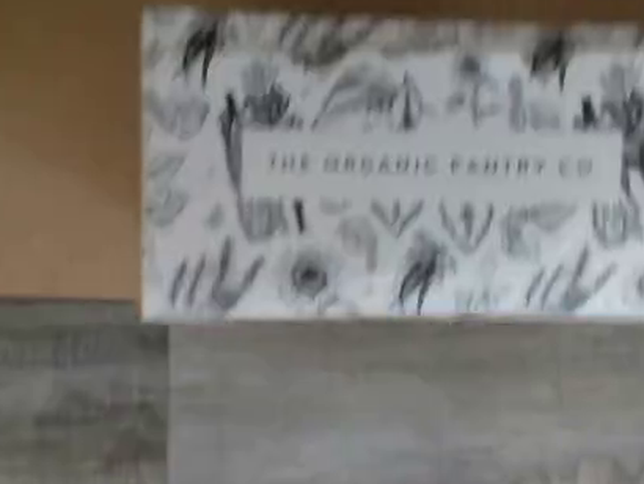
Q1. Range to the point at (404, 121)? In metres, please.
A1. 0.192 meters

Q2. Range to the point at (40, 192)? In metres, please.
A2. 0.375 meters

Q3. Range to the point at (24, 222)? In metres, please.
A3. 0.375 meters

Q4. Range to the point at (190, 382)? In metres, please.
A4. 0.453 meters

Q5. Range to the point at (555, 403)? In metres, please.
A5. 0.458 meters

Q6. Range to the point at (501, 170)? In metres, please.
A6. 0.192 meters

Q7. What's the distance from my viewpoint to the point at (445, 398)? In metres, please.
A7. 0.457 meters

